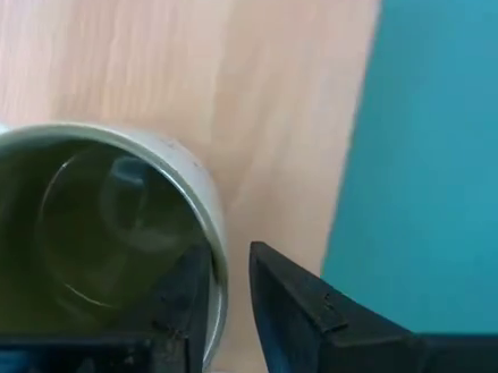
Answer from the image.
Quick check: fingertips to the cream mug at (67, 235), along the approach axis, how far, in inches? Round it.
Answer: 2
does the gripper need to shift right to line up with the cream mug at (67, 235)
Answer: Nope.
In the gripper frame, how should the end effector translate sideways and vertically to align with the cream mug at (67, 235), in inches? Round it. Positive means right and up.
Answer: [-3, -1]
